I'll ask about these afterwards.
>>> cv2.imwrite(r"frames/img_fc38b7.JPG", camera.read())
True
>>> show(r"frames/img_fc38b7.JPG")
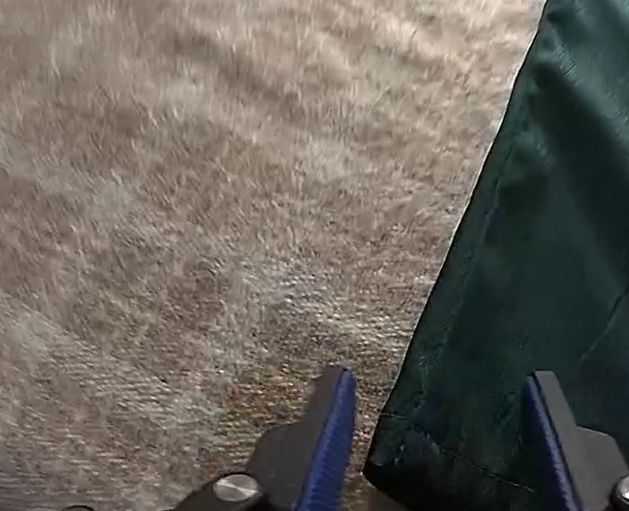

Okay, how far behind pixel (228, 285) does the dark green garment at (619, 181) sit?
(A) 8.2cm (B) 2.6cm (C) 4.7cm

B

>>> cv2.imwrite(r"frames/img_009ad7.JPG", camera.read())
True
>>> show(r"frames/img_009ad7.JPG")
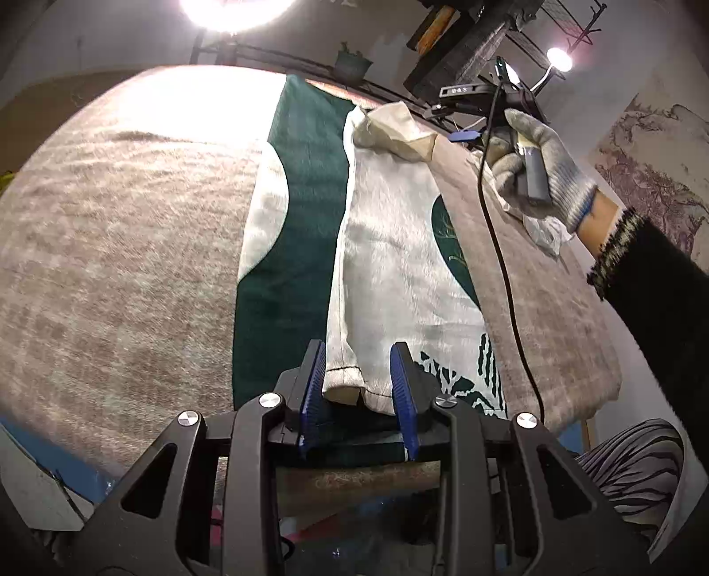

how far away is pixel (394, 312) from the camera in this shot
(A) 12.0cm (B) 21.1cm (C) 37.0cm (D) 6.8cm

B

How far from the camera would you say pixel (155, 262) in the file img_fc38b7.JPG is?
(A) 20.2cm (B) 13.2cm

B

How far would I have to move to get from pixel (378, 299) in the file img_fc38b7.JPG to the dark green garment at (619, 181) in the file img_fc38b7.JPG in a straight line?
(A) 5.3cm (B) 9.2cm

B

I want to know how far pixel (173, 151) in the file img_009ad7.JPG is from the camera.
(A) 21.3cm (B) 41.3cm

A

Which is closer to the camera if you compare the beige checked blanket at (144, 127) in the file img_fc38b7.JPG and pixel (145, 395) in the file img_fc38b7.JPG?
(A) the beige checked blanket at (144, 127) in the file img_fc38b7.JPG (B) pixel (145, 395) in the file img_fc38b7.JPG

B

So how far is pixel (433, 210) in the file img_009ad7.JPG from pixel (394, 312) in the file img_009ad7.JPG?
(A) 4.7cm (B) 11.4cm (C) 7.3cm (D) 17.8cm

D

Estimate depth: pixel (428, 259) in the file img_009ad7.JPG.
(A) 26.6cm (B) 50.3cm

A

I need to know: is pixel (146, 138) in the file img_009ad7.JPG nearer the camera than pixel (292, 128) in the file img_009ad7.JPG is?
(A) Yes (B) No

A

